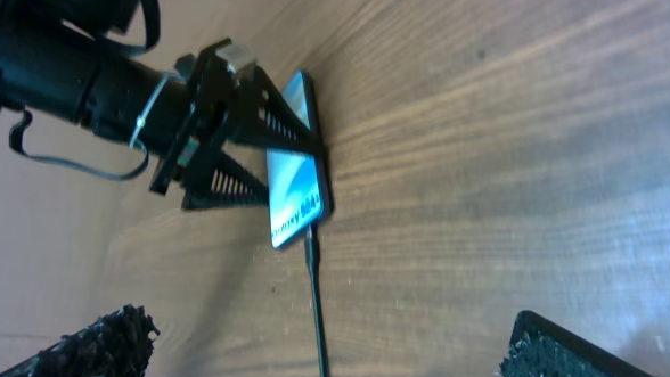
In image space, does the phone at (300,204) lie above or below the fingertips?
Above.

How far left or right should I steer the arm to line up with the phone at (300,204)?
Left: 2.8 centimetres.

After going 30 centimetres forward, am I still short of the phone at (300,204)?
No.

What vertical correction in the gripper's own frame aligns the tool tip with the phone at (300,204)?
Down: 5.7 centimetres.

